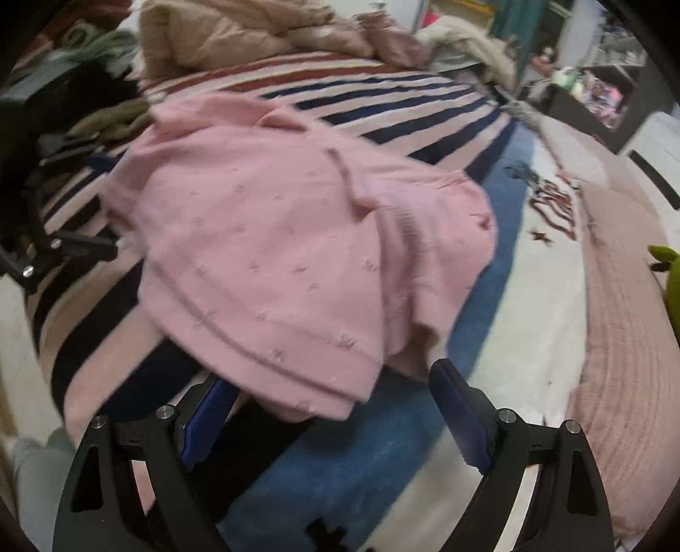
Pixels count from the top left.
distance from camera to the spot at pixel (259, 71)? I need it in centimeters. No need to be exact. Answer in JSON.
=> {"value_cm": 43}
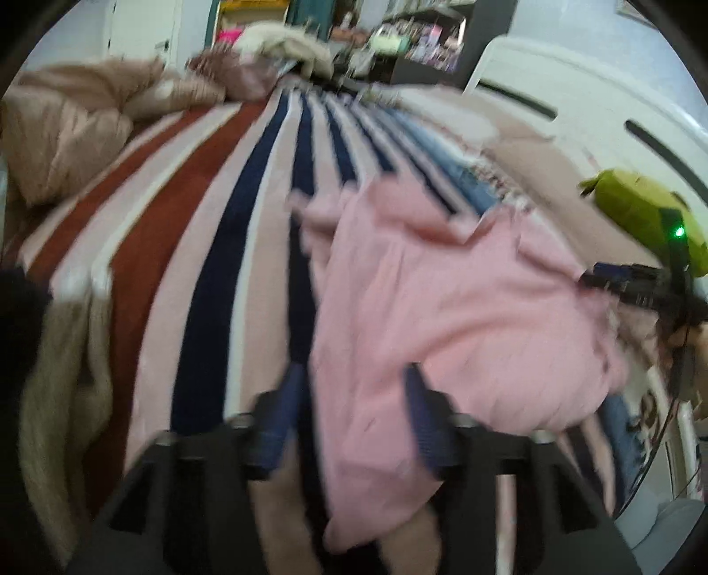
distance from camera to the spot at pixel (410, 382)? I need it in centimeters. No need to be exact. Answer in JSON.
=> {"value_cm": 11}
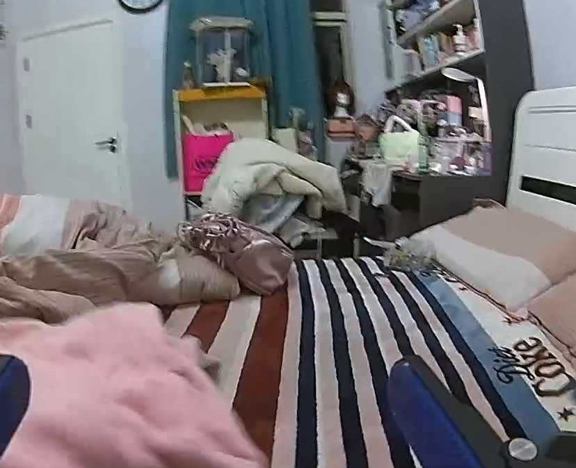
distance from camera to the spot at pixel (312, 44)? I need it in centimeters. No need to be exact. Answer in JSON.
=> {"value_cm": 283}
